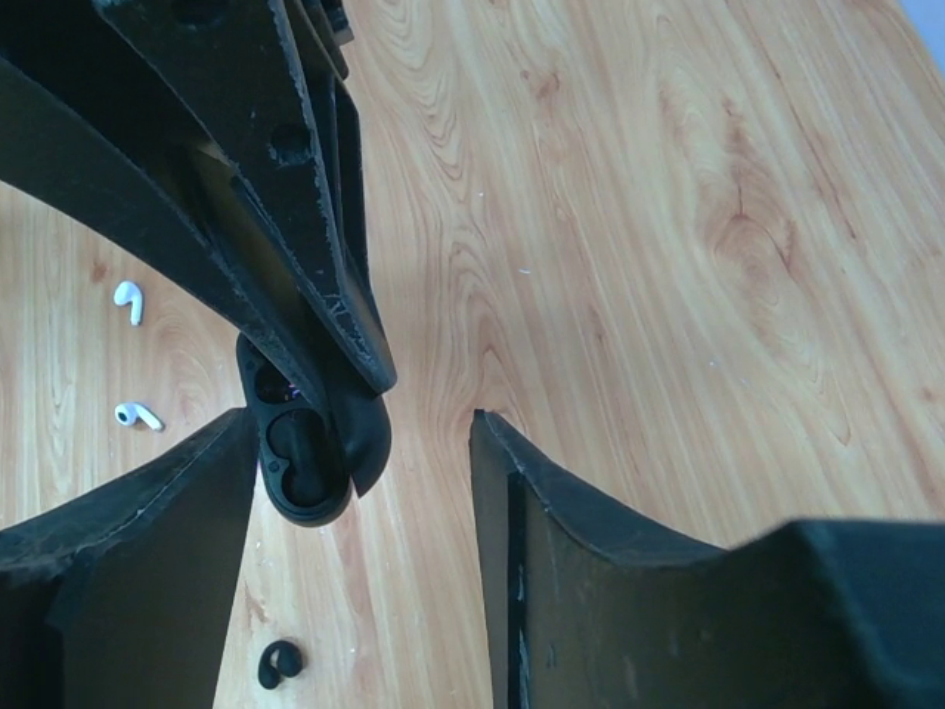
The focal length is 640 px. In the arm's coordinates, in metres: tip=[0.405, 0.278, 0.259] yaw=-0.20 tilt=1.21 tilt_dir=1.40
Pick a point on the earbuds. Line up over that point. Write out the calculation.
Earbuds: at (139, 415)
Going straight down, the gripper lands at: (364, 438)
Gap right in the image: about -0.182 m
Gap up in the image: about 0.065 m
Image right, in the arm's axes = (cos(yaw), sin(yaw)) = (cos(-0.20), sin(-0.20)) = (0.980, -0.199)
Image up, in the arm's axes = (-sin(yaw), cos(yaw)) = (0.199, 0.980)
Move = gap right * image right + gap up * image up = -0.182 * (0.980, -0.199) + 0.065 * (0.199, 0.980) = (-0.165, 0.100) m
New position = tip + move = (0.405, 0.278) + (-0.165, 0.100) = (0.240, 0.378) m
Distance to move = sqrt((-0.165)^2 + 0.100^2) = 0.193 m
Lined up before moving (within 0.02 m)? 0.193 >= 0.02, so no
